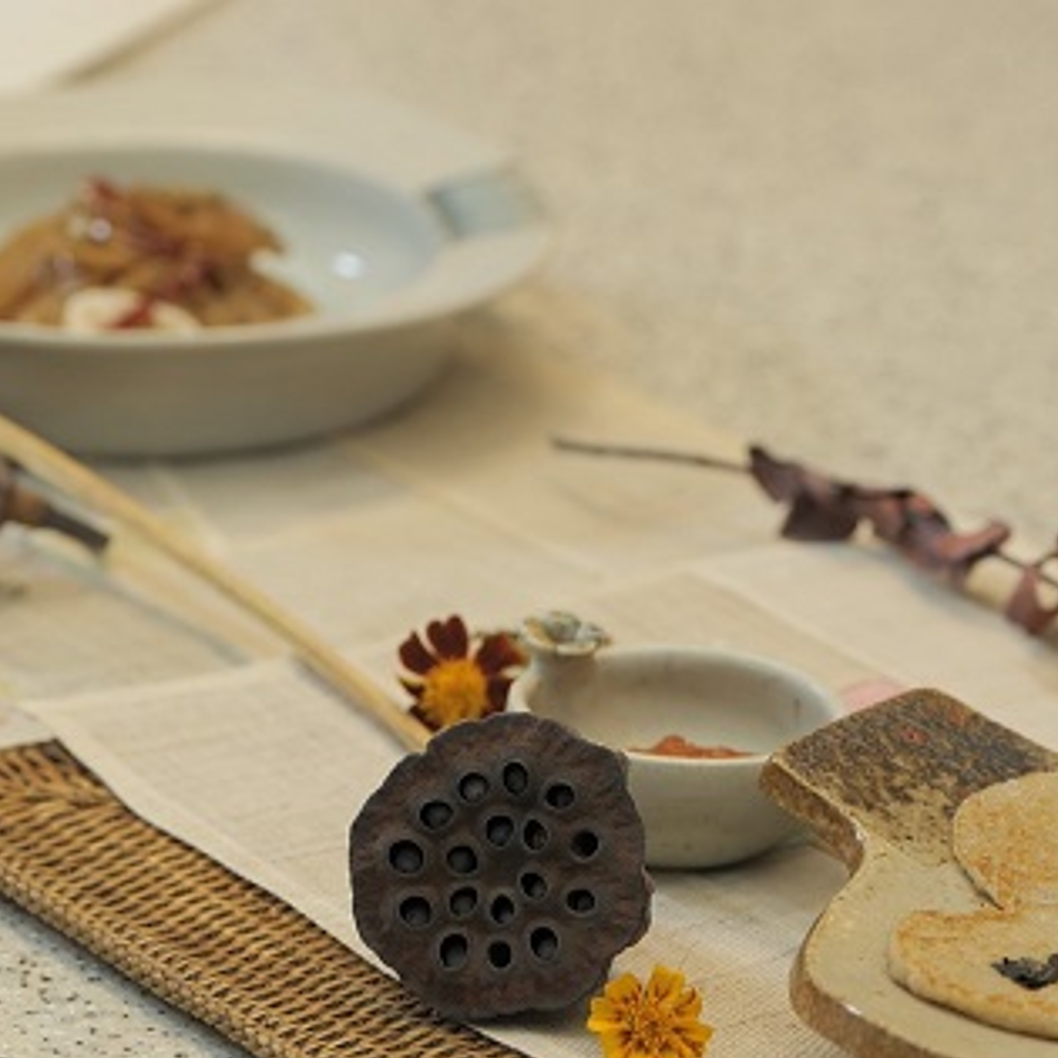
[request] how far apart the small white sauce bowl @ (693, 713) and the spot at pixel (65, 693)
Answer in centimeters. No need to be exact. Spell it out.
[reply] Twenty centimetres.
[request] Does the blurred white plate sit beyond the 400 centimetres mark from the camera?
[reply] No.
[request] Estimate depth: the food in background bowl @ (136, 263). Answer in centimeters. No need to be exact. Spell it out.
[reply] One hundred seventy-one centimetres.
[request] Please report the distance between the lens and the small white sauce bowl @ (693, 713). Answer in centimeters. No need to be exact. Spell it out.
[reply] One hundred forty-three centimetres.
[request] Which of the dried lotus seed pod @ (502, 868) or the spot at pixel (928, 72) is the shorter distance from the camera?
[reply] The dried lotus seed pod @ (502, 868).
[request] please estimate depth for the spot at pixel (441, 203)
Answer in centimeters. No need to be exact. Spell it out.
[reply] One hundred eighty-one centimetres.
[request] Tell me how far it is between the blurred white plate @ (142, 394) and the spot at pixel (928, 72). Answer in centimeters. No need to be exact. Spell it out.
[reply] Sixty-two centimetres.
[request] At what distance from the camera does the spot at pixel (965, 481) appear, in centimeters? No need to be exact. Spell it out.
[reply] One hundred seventy-two centimetres.
